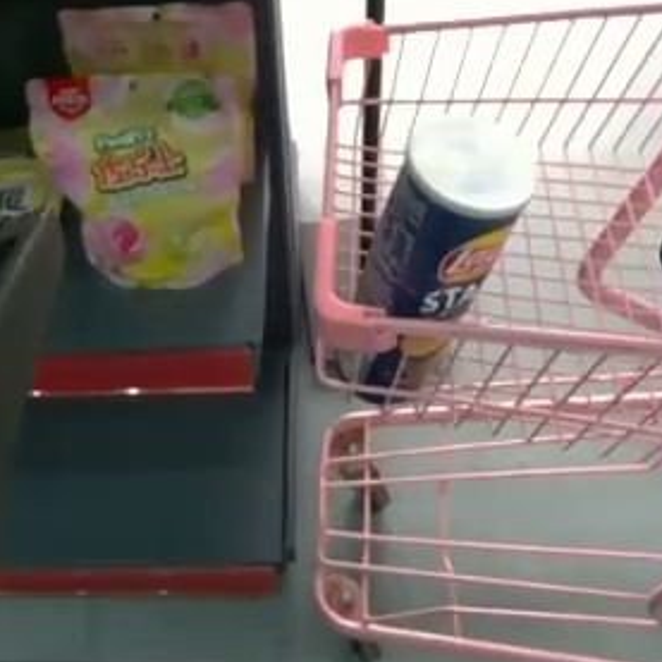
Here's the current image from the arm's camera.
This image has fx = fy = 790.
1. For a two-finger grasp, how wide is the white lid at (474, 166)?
approx. 6.7 centimeters
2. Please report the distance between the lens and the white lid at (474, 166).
approx. 38.5 centimeters
